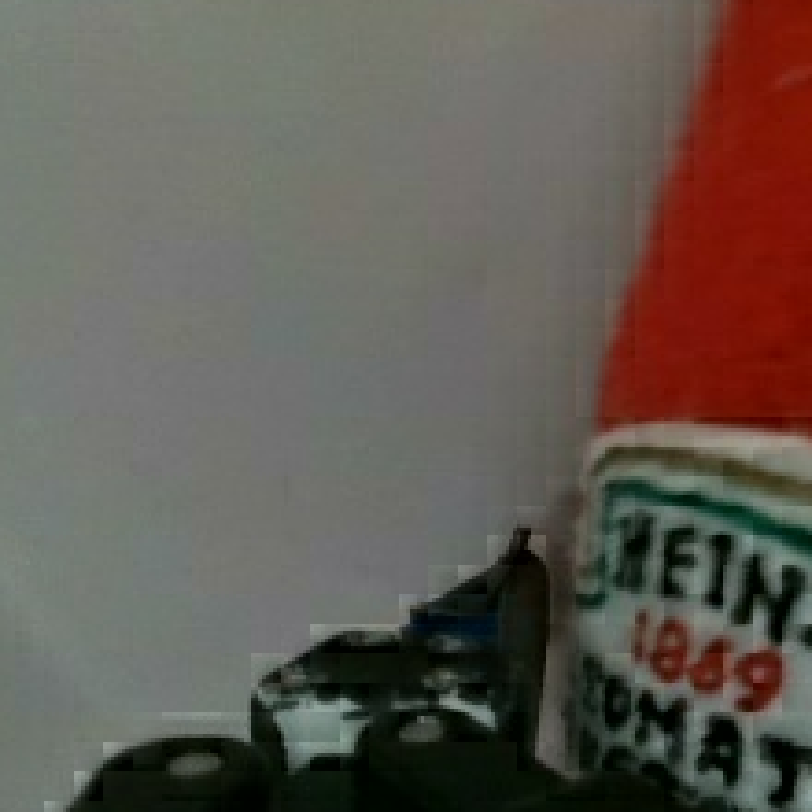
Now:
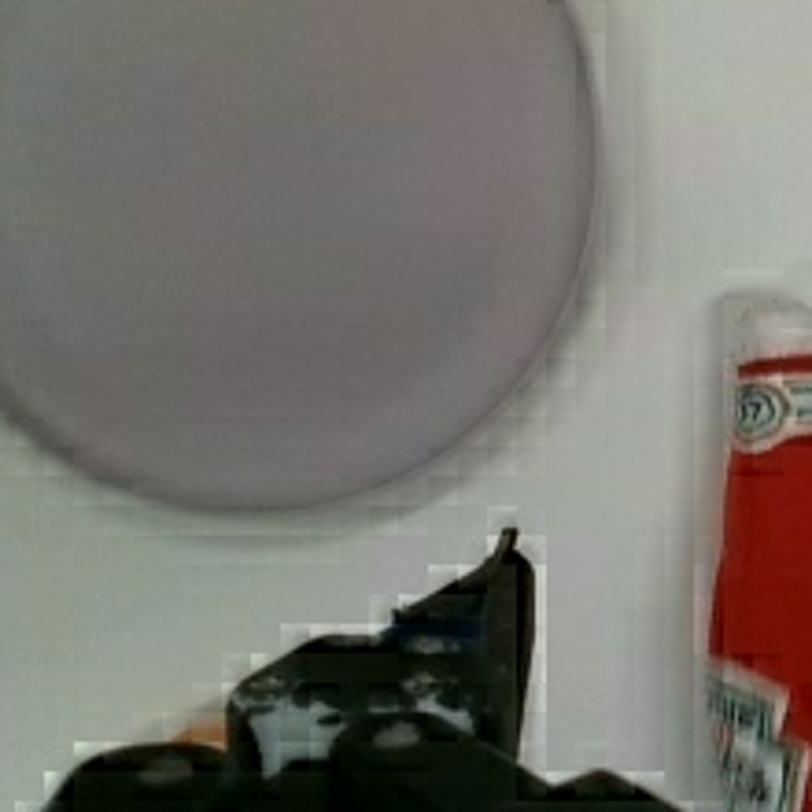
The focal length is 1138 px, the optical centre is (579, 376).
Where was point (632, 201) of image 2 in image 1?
out of view
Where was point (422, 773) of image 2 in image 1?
on the gripper
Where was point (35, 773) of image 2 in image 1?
out of view
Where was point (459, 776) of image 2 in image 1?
on the gripper
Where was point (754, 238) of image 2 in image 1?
out of view
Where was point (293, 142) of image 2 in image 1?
out of view
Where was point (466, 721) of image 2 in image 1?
on the gripper
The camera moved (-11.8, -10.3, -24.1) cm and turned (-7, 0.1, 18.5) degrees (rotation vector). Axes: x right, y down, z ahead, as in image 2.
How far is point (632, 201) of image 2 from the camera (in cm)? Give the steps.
In image 1: out of view, so can't triangulate
Estimated depth ≈ 37.5 cm
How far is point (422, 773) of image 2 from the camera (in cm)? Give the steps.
In image 1: it moves with the camera, so can't triangulate
Estimated depth ≈ 9.6 cm
